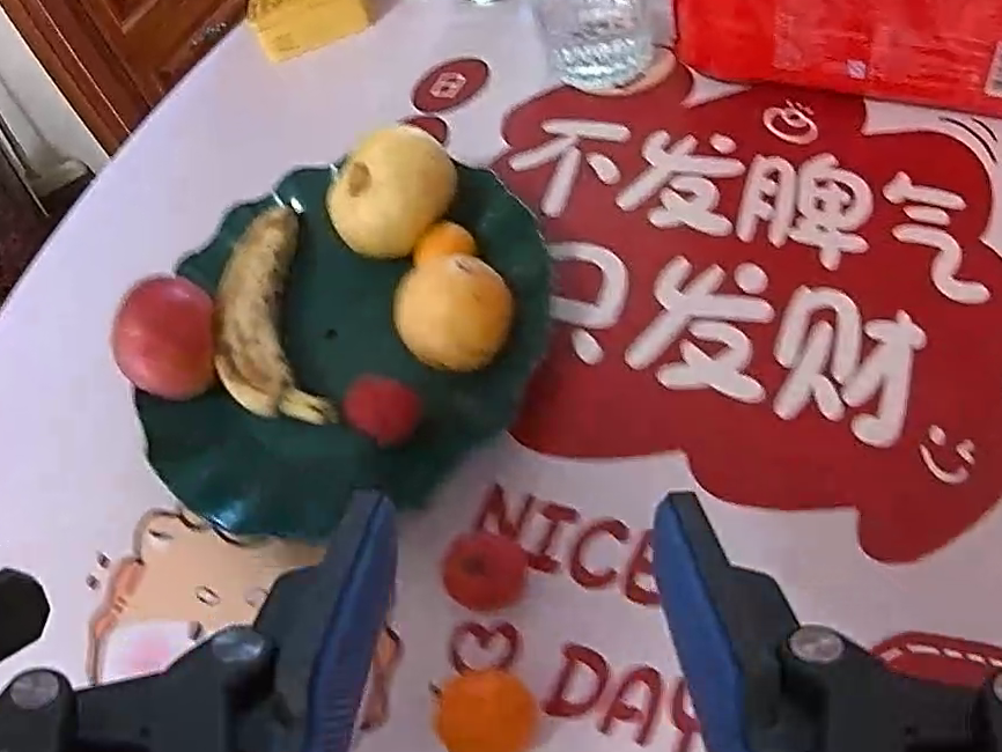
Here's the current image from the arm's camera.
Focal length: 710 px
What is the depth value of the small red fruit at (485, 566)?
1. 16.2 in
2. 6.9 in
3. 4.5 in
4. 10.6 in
4
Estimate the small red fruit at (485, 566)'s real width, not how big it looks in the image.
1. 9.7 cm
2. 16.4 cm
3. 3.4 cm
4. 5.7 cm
3
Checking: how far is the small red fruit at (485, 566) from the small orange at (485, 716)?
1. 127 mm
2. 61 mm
2
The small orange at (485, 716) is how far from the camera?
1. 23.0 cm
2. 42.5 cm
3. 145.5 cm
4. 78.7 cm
1
